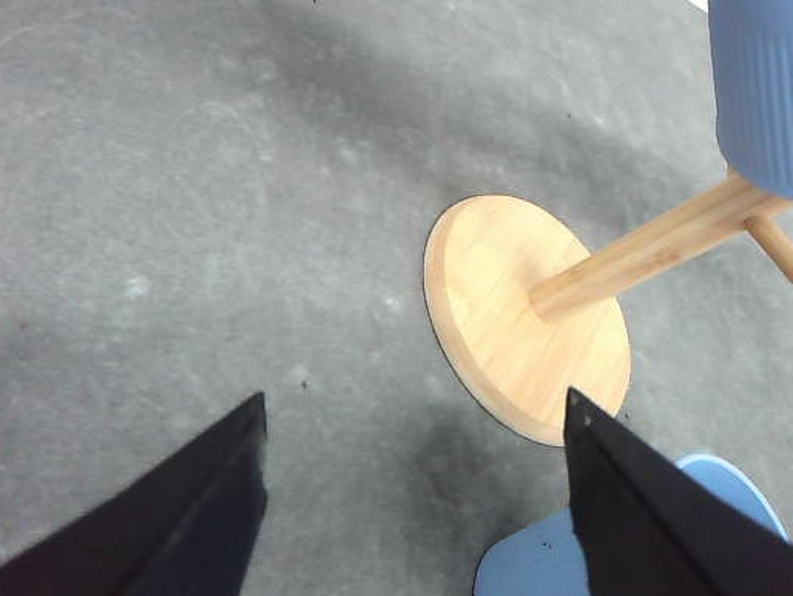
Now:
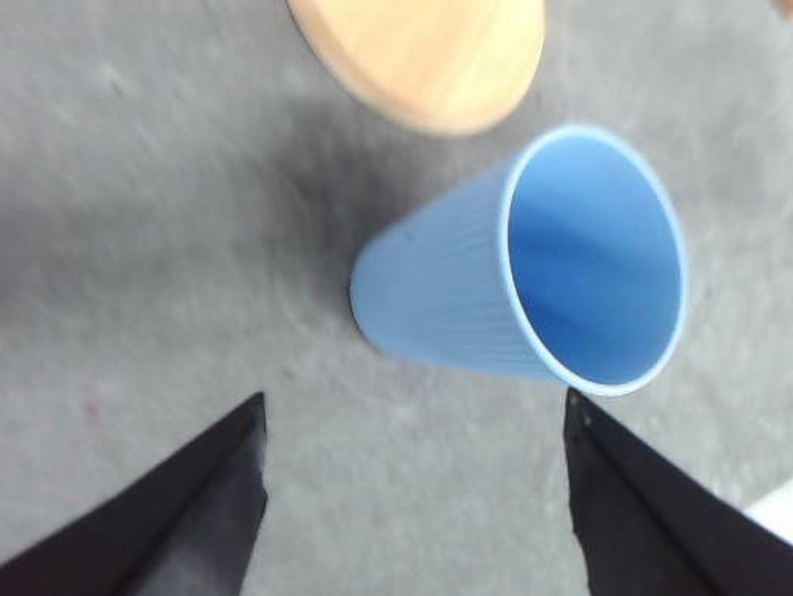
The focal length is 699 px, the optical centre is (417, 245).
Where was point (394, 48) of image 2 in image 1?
[515, 366]
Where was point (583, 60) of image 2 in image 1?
[662, 388]
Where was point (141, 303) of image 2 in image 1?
[302, 586]
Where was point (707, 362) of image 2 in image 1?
out of view
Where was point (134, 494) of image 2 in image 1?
on the gripper
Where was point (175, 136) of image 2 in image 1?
[342, 429]
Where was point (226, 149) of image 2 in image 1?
[379, 443]
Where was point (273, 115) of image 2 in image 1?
[417, 416]
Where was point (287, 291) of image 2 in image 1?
[421, 588]
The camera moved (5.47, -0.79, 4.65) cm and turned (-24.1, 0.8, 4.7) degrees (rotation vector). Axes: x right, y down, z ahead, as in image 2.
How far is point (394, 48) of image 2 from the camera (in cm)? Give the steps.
Match in image 1: (515, 366)
Lens distortion: small
Corrected for the turn = (515, 366) rotated by (24.1, -0.8, -4.7) degrees = (504, 59)
Shift in x = 504 - 394 = 110 px
Pixels from centre = 504 - 417 = 87 px
Depth = (focal length * move right - pixels from centre * move ahead) / shift = (699 * 5.47 - 87 * 4.65) / 110 = (3823.53 - 404.55) / 110 = 3418.98 / 110 = 31.1 cm
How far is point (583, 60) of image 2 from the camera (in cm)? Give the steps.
Match in image 1: (662, 388)
Lens distortion: small
Corrected for the turn = (662, 388) rotated by (24.1, -0.8, -4.7) degrees = (652, 69)
Shift in x = 652 - 583 = 69 px
Pixels from centre = 652 - 417 = 235 px
Depth = (focal length * move right - pixels from centre * move ahead) / shift = (699 * 5.47 - 235 * 4.65) / 69 = (3823.53 - 1092.75) / 69 = 2730.78 / 69 = 39.6 cm
